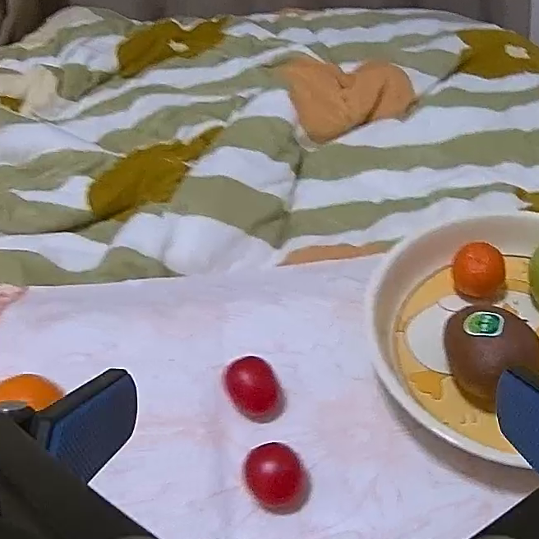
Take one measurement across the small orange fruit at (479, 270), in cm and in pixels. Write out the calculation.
Actual span ≈ 3.5 cm
Edge pixels: (452, 270), (505, 270)
Span in pixels = 505 - 452 = 53 px
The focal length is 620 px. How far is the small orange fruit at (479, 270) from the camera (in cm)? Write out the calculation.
Depth = focal length × actual span / span in pixels = 620 × 3.5 / 53 = 40.9 cm
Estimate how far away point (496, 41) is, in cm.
113.9
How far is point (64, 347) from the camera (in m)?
0.377
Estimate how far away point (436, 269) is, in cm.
41.1
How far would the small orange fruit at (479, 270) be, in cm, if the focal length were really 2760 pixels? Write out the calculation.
Depth = focal length × actual span / span in pixels = 2760 × 3.5 / 53 = 182.3 cm
